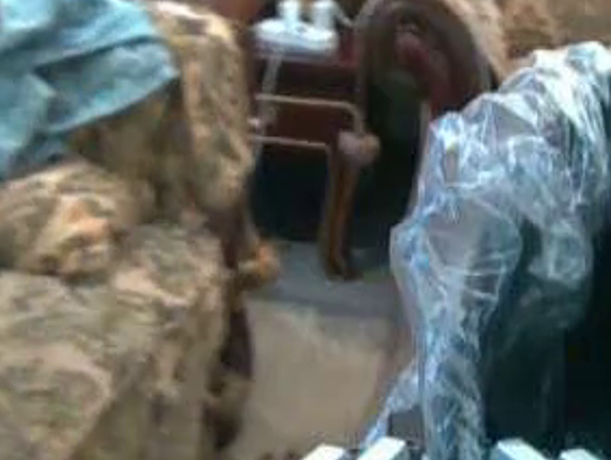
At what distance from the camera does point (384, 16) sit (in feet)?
5.653

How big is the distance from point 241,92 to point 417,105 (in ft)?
1.869

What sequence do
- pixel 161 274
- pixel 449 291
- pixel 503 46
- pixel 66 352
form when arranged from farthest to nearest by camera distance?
1. pixel 503 46
2. pixel 161 274
3. pixel 66 352
4. pixel 449 291

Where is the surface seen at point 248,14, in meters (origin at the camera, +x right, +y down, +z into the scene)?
(-0.161, -0.473, 2.070)

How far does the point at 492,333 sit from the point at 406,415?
26 millimetres

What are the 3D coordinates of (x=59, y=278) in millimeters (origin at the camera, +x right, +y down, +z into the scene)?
(-359, 52, 1106)

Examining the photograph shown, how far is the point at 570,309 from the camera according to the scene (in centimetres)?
18.0

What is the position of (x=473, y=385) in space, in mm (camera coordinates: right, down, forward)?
(39, 27, 162)

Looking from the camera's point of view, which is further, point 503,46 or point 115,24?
point 503,46

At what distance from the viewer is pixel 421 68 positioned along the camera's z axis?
172.4 centimetres

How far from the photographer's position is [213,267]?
1.200 metres

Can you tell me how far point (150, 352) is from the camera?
1021 millimetres

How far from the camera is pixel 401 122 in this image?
5.950ft

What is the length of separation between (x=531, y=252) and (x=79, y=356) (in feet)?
2.904

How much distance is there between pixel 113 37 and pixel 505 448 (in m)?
1.201

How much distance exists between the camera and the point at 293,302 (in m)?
1.993

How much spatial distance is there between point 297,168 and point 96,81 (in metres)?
0.844

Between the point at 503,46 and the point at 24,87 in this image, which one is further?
the point at 503,46

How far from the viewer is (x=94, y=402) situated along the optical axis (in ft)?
3.061

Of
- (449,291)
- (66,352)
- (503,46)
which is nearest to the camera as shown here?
(449,291)

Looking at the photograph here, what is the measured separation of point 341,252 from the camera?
201.9 cm

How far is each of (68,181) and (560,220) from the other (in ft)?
3.619

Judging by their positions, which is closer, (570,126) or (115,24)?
(570,126)
